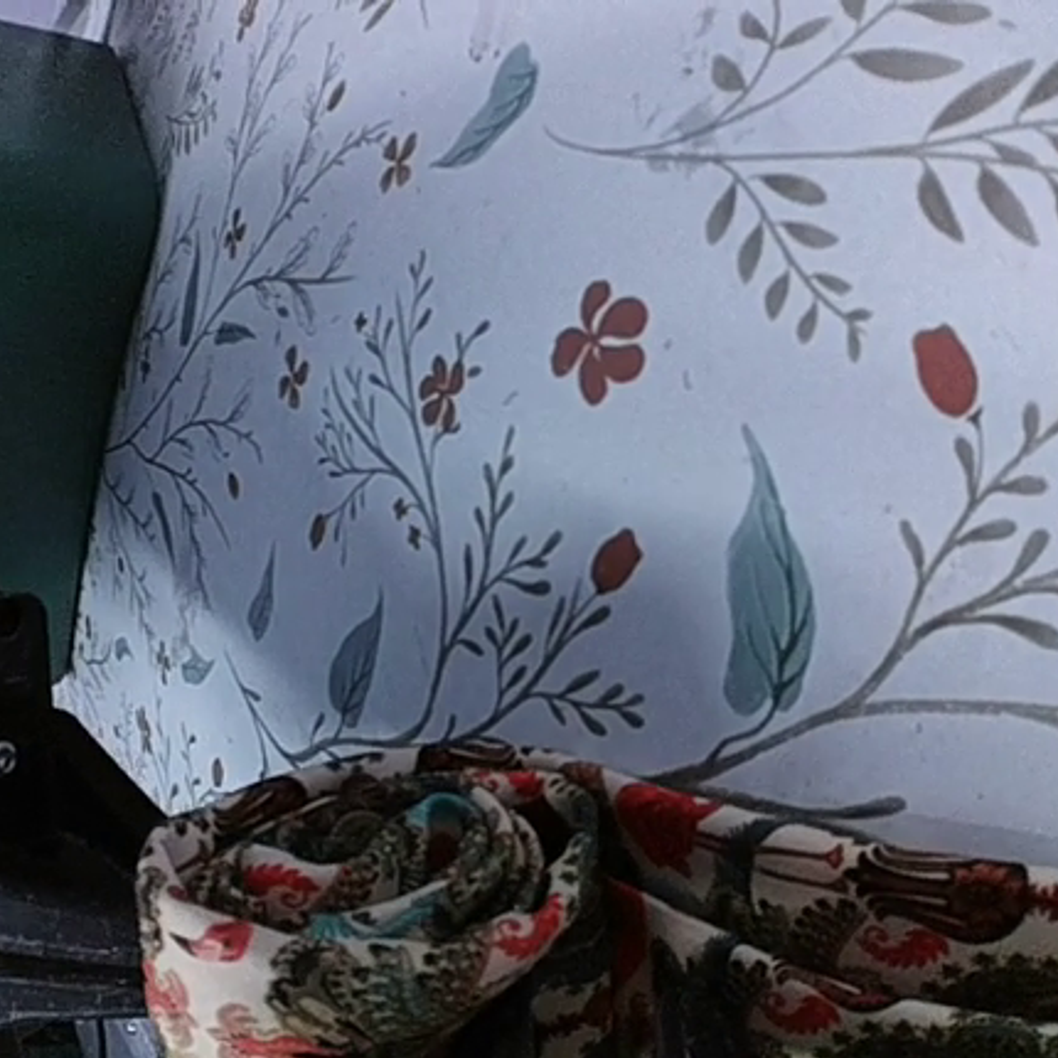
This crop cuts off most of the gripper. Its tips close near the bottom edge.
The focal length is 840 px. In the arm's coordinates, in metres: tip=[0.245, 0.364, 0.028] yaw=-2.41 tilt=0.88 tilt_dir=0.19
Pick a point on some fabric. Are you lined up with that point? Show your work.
Fabric: pixel (837, 1007)
Where the gripper would land if lowered straight down: (593, 1014)
Offset right in the picture ≈ 0.028 m
Offset up in the picture ≈ 0.007 m
Picture right, in the arm's axes = (cos(yaw), sin(yaw)) = (cos(-2.41), sin(-2.41)) = (-0.744, -0.668)
Picture up, in the arm's axes = (-sin(yaw), cos(yaw)) = (0.668, -0.744)
Move = offset right × picture right + offset up × picture up = 0.028 × (-0.744, -0.668) + 0.007 × (0.668, -0.744) = (-0.016, -0.024) m
Target = tip + move = (0.245, 0.364) + (-0.016, -0.024) = (0.229, 0.340) m
Length of the move = √((-0.016)² + (-0.024)²) = 0.029 m
Lined up (within 0.02 m)? 0.029 ≥ 0.02, so no
